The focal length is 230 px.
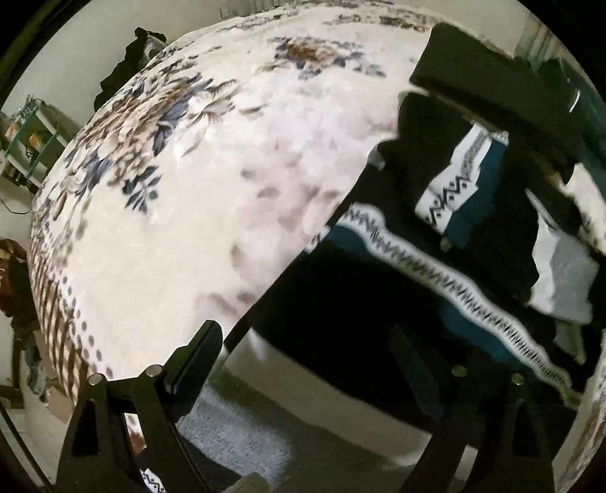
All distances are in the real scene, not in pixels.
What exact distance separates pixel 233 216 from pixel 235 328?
0.278ft

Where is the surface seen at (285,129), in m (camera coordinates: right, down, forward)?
(-0.024, -0.127, 0.203)

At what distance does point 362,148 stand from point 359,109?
63mm

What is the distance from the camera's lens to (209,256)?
16.1cm

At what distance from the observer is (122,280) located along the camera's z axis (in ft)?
0.513

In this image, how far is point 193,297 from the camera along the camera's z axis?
152 mm

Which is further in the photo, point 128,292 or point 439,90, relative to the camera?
point 439,90

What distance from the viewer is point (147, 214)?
0.177 m

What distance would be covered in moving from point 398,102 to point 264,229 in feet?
0.738

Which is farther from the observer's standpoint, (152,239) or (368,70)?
(368,70)

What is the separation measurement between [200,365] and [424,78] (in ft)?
1.281

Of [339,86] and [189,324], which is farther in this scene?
[339,86]

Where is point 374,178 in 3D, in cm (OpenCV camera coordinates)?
(4.9, -6.1, 16.5)

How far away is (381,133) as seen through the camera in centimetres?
20.2

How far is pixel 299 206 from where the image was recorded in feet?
0.569

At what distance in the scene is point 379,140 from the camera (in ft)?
0.653

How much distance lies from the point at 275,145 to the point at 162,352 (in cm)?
20.2

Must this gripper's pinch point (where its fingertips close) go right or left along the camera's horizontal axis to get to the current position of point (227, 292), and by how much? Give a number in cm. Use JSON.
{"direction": "left", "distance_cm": 5.7}

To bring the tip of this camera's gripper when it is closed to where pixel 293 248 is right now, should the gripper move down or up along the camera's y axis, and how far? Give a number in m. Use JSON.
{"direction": "up", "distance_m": 0.042}

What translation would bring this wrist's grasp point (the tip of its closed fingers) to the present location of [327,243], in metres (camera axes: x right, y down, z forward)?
(0.012, -0.045, 0.020)

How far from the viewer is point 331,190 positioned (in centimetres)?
17.8

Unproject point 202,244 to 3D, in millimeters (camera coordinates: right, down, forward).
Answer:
(-83, -11, 165)

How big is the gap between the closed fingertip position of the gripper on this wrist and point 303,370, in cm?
3.3

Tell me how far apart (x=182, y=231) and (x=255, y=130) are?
123mm

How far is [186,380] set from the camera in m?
0.069
